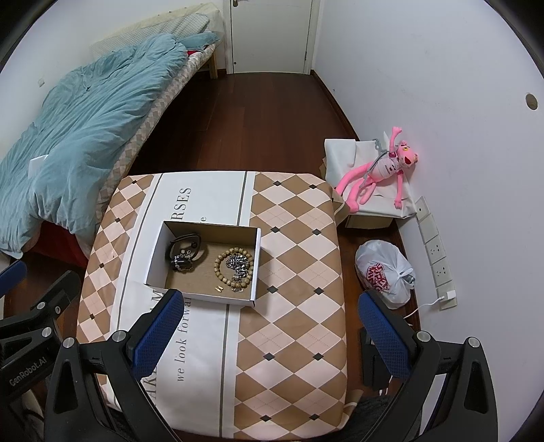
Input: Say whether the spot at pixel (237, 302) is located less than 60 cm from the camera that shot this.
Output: yes
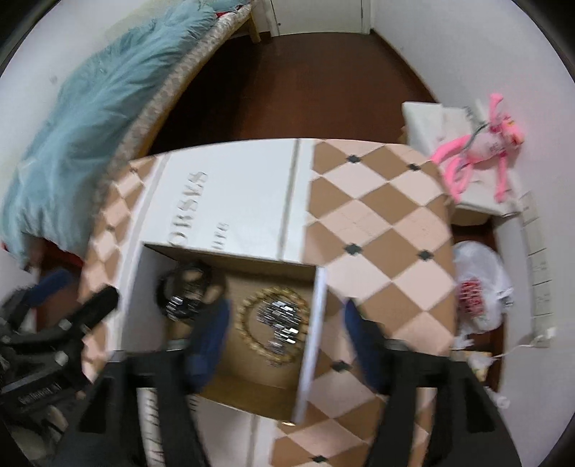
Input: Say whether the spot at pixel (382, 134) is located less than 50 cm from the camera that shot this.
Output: no
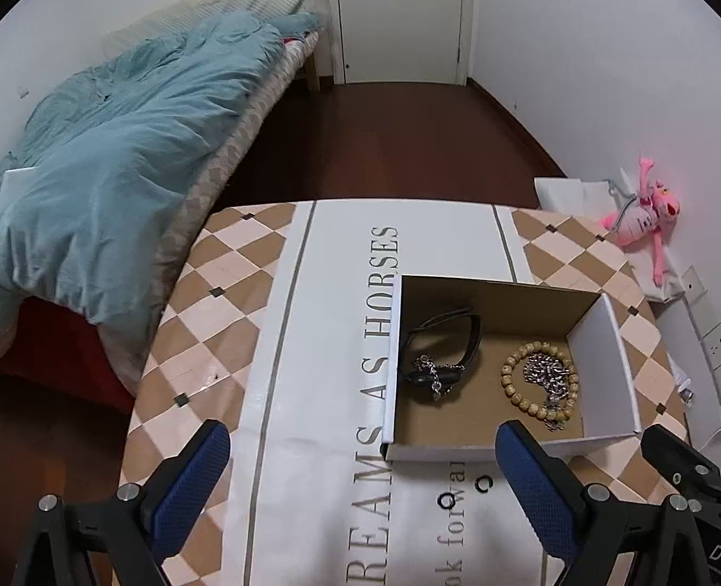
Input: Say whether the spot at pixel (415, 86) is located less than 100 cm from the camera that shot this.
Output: no
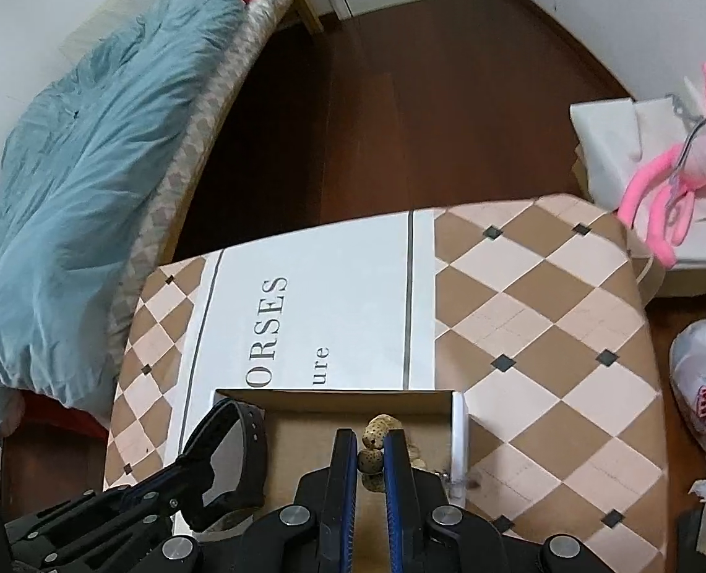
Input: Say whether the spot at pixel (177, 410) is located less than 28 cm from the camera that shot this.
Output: no
